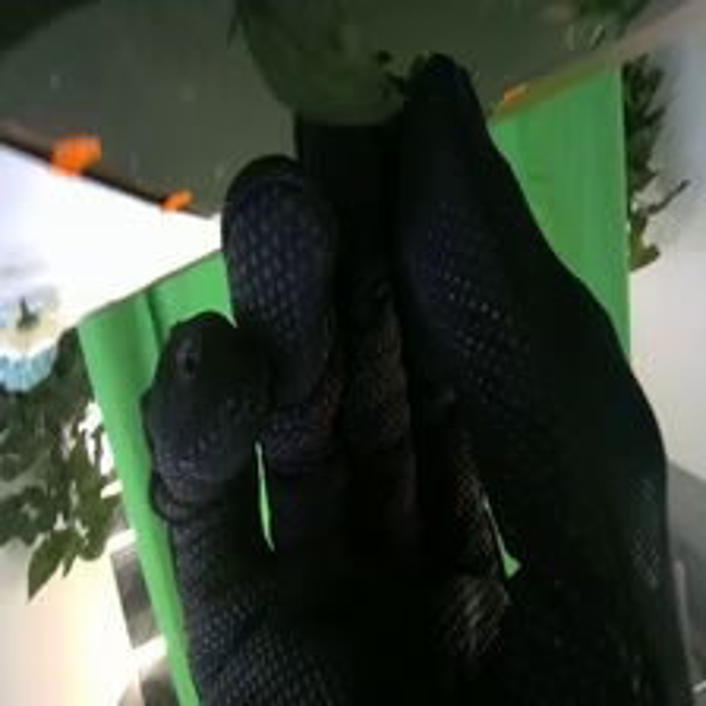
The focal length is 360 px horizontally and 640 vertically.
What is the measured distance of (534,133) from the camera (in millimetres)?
1238

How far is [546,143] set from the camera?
1.239m

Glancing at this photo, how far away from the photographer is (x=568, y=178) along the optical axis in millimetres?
1245

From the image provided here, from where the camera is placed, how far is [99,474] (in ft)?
8.891

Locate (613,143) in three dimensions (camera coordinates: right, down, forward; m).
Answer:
(0.875, -0.398, 1.204)

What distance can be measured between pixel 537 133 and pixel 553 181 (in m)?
0.110

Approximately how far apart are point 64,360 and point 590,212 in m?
3.147

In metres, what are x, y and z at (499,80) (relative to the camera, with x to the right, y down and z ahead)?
(0.112, -0.120, 0.278)

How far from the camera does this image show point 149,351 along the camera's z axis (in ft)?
4.224

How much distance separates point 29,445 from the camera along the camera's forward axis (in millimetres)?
2439

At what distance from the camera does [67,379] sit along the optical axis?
2509 millimetres

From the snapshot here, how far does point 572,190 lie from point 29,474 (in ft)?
11.179

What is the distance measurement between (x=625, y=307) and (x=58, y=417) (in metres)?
3.348

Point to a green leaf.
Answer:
[323, 61]

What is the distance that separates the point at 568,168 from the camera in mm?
1241
